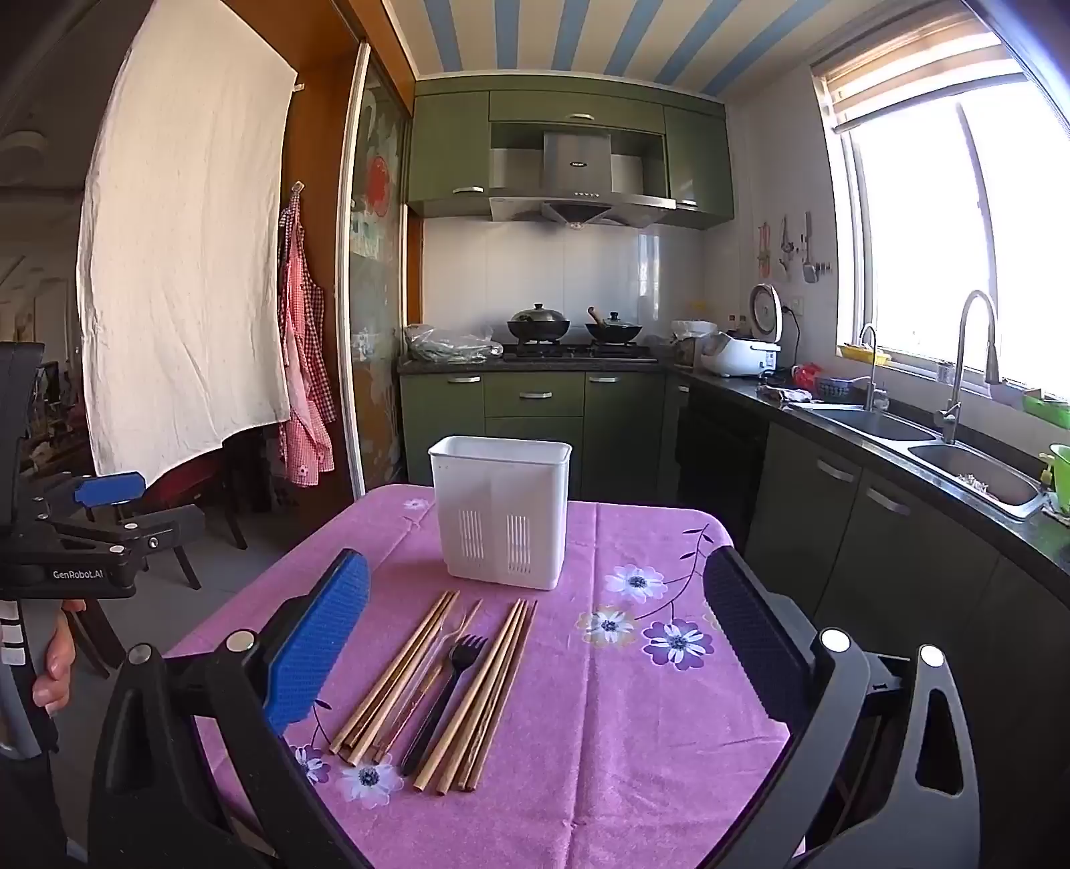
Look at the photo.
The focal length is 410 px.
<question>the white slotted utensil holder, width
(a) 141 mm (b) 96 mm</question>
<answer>a</answer>
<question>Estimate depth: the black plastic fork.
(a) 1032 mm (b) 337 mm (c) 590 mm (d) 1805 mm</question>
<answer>b</answer>
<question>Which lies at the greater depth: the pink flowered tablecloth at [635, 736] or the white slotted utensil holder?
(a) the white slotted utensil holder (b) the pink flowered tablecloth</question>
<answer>a</answer>
